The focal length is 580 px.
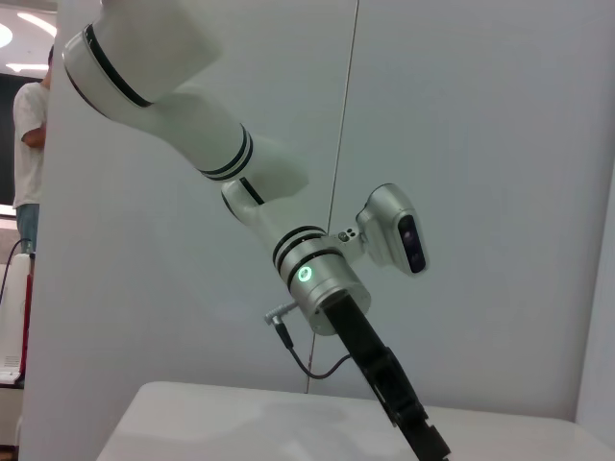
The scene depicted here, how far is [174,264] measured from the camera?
29.35 inches

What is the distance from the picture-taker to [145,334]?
753 mm

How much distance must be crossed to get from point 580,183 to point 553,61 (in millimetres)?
159

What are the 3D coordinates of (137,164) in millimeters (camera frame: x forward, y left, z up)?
(732, 221, 85)

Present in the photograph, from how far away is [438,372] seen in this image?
767mm

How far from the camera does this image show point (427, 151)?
2.427ft

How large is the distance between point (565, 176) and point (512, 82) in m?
0.138

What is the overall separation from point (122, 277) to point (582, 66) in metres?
0.640

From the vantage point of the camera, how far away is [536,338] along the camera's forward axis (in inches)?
30.16

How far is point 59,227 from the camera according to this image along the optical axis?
73.7cm

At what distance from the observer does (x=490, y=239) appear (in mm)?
755

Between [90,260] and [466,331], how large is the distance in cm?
49.2

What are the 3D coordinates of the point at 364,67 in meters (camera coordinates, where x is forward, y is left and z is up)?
(0.724, -0.063, 0.204)

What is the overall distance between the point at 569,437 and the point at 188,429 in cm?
44.8

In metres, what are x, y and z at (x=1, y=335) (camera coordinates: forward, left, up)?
(1.684, 0.896, -0.297)

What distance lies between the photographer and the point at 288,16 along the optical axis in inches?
28.12

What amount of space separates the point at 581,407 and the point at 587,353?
2.72 inches

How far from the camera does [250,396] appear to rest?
0.715 metres
